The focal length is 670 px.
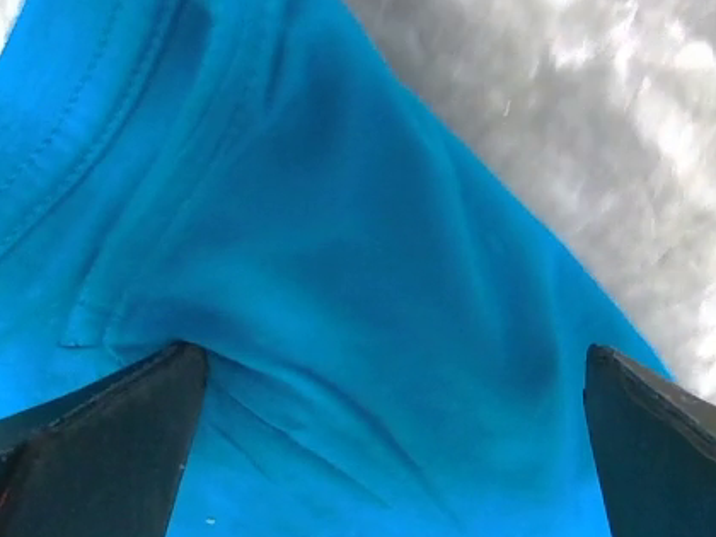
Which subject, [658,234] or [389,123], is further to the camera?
[658,234]

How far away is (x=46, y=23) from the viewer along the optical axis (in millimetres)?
122

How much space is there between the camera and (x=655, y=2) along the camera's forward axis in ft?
0.430

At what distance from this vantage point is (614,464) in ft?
0.393

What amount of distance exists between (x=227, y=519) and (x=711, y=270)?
138mm

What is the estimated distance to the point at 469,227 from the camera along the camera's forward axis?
0.142m

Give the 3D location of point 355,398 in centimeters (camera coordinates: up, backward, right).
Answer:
(-3.0, -15.7, 0.0)

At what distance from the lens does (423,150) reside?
13.2 cm

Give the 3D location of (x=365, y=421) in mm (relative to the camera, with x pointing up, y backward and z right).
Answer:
(-37, -160, 2)

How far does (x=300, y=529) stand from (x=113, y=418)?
81 mm

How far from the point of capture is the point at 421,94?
135 mm

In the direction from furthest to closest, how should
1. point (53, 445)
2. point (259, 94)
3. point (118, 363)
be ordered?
1. point (118, 363)
2. point (259, 94)
3. point (53, 445)

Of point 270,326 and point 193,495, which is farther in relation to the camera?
point 193,495

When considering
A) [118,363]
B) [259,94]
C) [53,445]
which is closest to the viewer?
[53,445]

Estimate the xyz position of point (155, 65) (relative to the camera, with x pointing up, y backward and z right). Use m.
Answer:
(0.037, -0.124, -0.036)

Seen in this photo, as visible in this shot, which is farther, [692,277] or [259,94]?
[692,277]

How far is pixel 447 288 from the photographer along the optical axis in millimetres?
146

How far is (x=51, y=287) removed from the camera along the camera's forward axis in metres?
0.142

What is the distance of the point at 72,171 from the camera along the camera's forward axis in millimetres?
132

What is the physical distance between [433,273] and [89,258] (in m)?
0.071

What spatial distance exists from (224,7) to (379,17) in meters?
0.029

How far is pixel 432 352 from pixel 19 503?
0.295ft

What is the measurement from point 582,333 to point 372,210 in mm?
61
